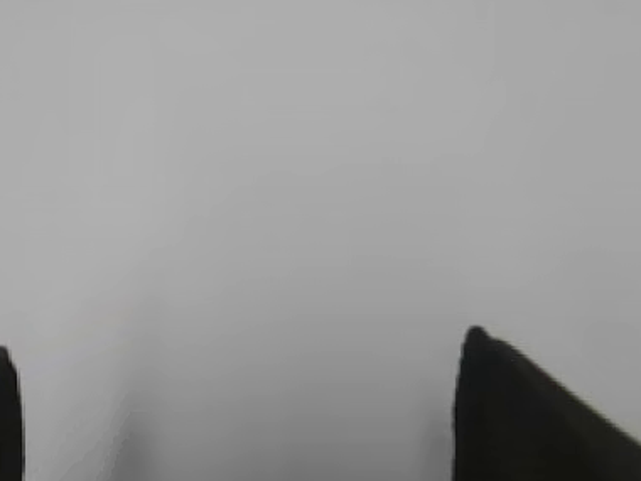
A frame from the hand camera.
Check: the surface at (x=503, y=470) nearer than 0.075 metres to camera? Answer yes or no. no
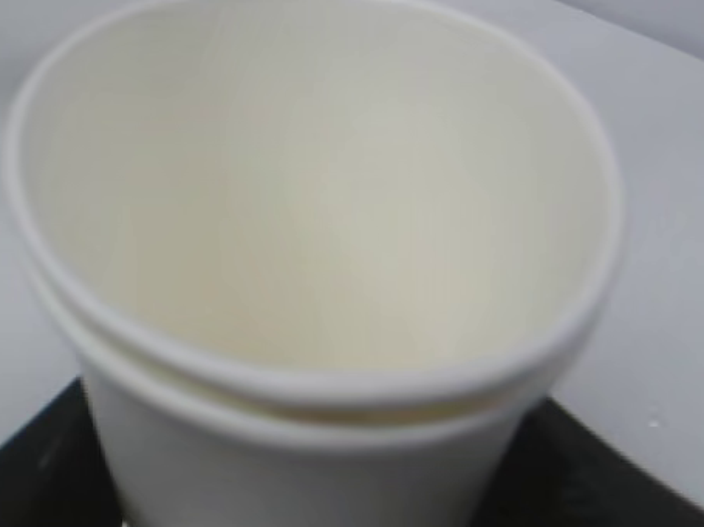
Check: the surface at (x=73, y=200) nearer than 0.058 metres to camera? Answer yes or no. no
